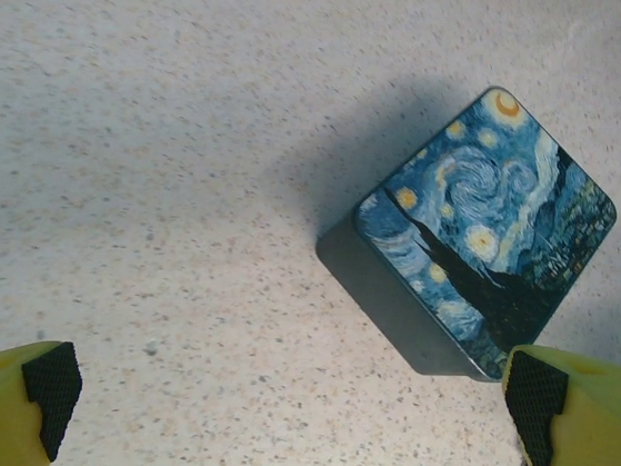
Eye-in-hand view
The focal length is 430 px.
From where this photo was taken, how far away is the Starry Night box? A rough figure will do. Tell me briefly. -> In this image, the depth of the Starry Night box is roughly 256 millimetres.
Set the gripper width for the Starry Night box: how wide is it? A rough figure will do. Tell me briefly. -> Side to side, the width of the Starry Night box is about 127 millimetres.
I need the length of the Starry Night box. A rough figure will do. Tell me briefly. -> Judging from the image, the Starry Night box is about 183 millimetres long.
